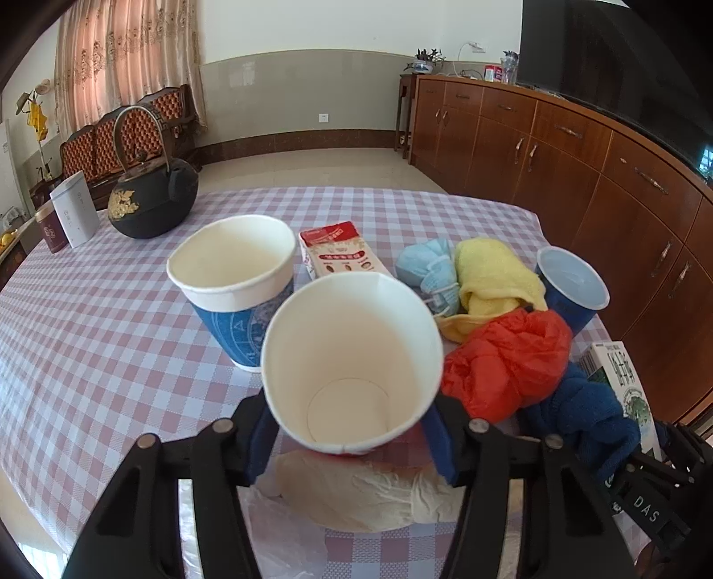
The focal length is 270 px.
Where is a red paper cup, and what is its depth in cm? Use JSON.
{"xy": [352, 356], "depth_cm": 13.0}
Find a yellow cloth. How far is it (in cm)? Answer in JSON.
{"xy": [495, 276], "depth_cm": 17.1}
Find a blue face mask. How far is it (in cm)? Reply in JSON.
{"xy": [428, 272], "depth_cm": 20.7}
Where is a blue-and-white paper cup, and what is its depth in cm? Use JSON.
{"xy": [236, 285], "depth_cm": 11.1}
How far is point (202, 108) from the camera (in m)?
1.647
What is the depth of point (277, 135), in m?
2.037
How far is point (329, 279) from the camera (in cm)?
11.3
